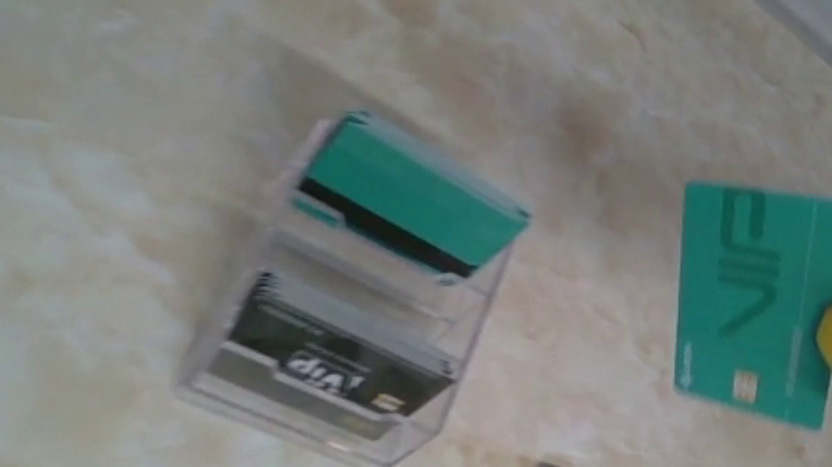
### For my lab report, what is the width of the teal card at (769, 306)? No need to be exact.
5 centimetres.

### Compute the depth of the teal card at (769, 306) in camera coordinates. No need to be exact.
25 centimetres.

